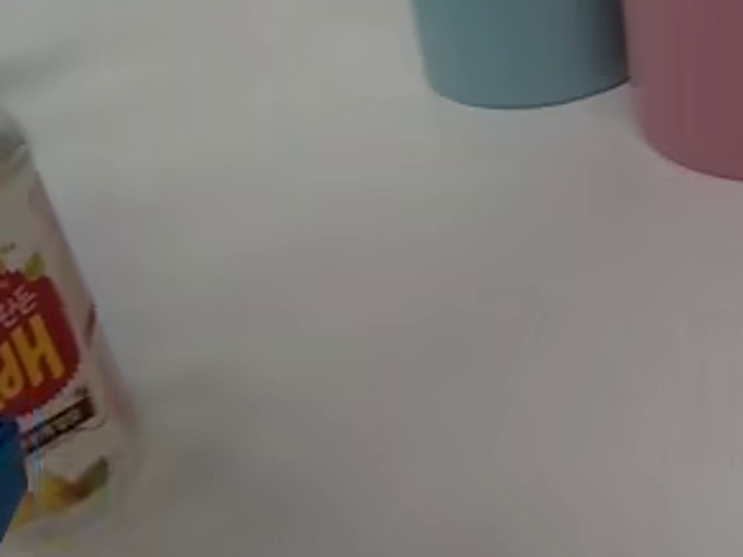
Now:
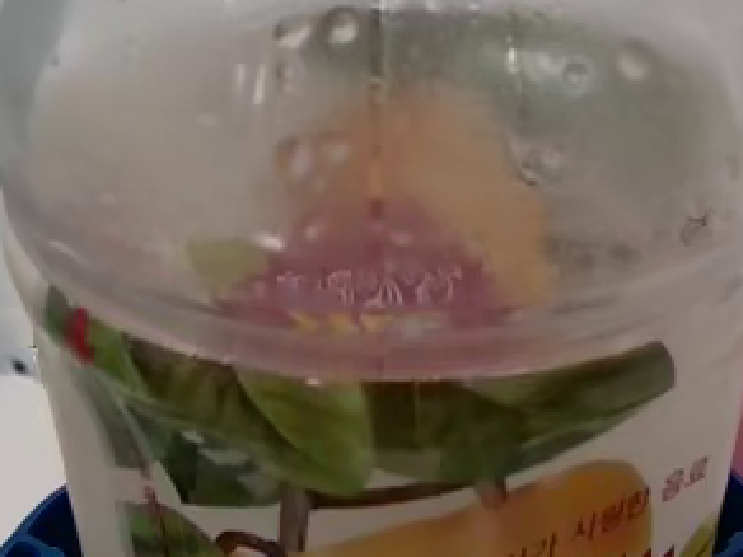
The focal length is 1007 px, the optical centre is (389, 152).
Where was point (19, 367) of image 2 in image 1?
out of view
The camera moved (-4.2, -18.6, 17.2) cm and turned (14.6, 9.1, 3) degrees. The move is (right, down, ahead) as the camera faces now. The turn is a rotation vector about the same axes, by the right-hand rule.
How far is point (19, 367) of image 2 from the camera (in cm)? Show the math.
In image 1: out of view, so can't triangulate
Depth ≈ 97.3 cm
